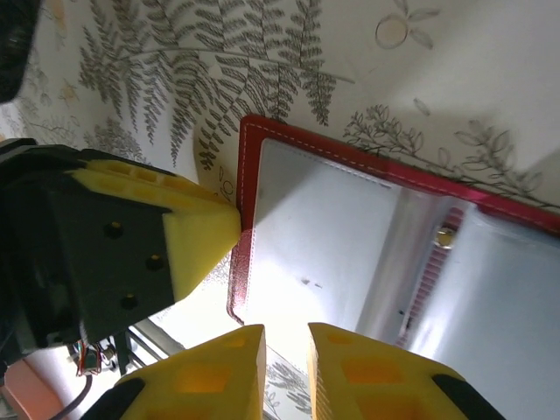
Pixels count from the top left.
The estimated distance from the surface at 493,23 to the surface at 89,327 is 14.9 cm.
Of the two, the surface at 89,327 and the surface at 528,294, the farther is the surface at 89,327.
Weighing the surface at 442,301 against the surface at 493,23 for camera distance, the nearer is the surface at 493,23.
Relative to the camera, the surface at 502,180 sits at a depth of 8.8 cm.
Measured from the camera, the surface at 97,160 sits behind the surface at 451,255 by 3.7 cm.
